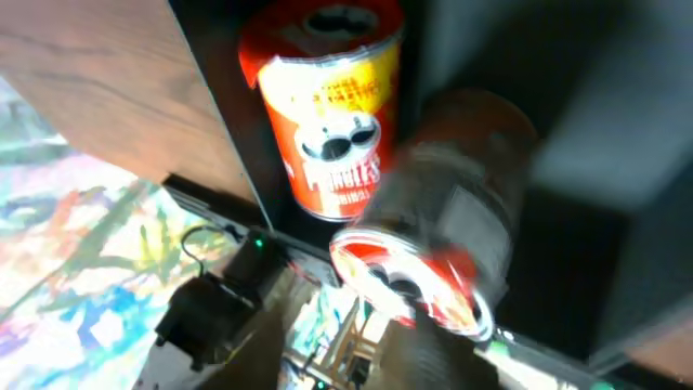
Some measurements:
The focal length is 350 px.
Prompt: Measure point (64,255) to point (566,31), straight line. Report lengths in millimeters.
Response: ~1288 mm

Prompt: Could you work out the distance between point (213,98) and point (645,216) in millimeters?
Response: ~215 mm

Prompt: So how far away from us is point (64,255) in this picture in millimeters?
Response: ~1020 mm

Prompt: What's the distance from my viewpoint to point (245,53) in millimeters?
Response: ~139 mm

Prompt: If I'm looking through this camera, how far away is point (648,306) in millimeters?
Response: ~132 mm

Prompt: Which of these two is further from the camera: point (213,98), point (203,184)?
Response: point (203,184)

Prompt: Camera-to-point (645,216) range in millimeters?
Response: ~168 mm

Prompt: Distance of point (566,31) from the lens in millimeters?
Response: ~138 mm

